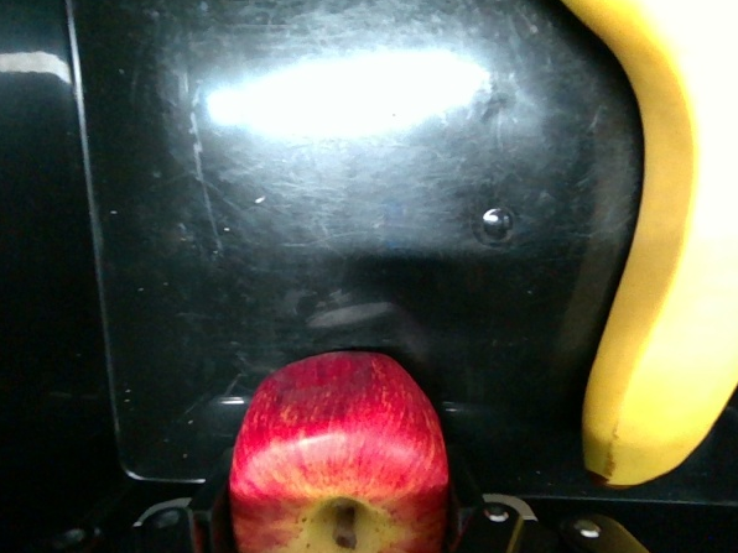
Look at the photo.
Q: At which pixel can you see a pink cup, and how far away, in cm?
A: not in this picture
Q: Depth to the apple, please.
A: roughly 11.9 cm
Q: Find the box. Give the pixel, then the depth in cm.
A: (347, 233), 17.3 cm
